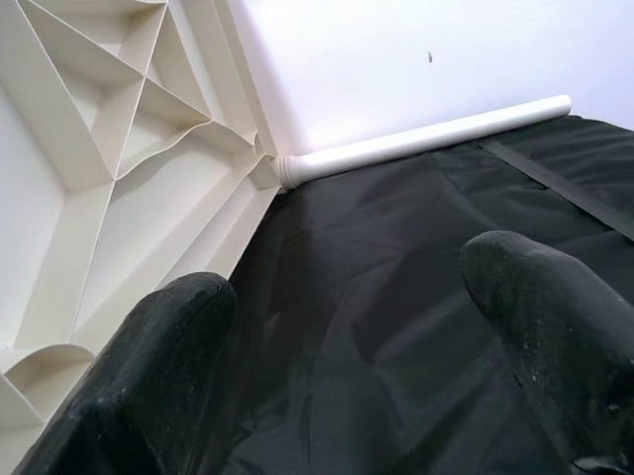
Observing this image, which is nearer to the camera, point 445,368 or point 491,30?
point 445,368

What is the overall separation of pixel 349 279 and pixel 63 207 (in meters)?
0.249

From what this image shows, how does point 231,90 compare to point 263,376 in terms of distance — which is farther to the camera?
point 231,90

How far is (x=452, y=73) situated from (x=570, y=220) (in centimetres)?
27.7

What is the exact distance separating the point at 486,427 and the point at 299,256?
0.879 feet

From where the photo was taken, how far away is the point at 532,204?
44.7 centimetres

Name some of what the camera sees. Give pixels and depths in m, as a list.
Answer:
- ribbed tabletop underside (110, 168): 0.220 m

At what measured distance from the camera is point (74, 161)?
0.702 ft

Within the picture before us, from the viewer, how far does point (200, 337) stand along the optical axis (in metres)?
0.079

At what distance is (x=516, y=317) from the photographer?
0.078 meters

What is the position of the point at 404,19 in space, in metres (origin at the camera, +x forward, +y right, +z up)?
(0.548, 0.119, 0.293)

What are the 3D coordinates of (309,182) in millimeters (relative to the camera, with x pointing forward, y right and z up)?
(622, -12, 78)

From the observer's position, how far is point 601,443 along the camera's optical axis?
62 millimetres

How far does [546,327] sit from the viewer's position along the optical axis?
0.070 metres

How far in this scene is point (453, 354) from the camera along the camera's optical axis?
0.891ft

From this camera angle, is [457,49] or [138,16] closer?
[138,16]

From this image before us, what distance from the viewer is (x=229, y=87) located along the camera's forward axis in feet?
1.638

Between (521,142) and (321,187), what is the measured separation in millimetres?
289
